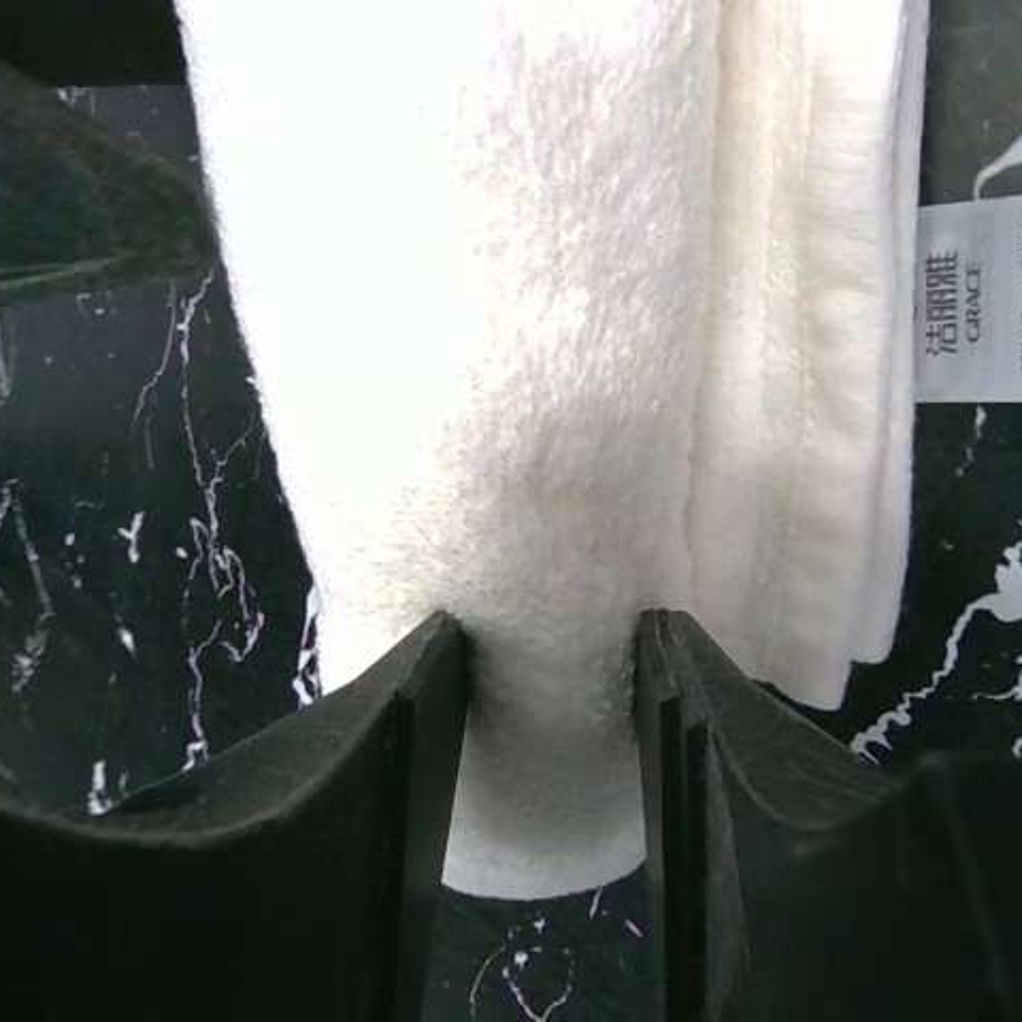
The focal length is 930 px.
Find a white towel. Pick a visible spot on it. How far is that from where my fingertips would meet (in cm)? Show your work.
Where the fingertips would meet: at (552, 627), depth ≈ 14.9 cm
White towel: at (550, 277), depth ≈ 11.7 cm
Ahead = object depth − fingertip depth = 11.7 − 14.9 = -3.2 cm
Right of the fingertips ≈ 0.1 cm
Down from the fingertips ≈ -4.8 cm
Distance = √(ahead² + right² + down²) = √((-3.2)² + 0.1² + (-4.8)²) = 5.8 cm
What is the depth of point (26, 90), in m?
0.106
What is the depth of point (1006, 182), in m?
0.133
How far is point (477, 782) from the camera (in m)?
0.151
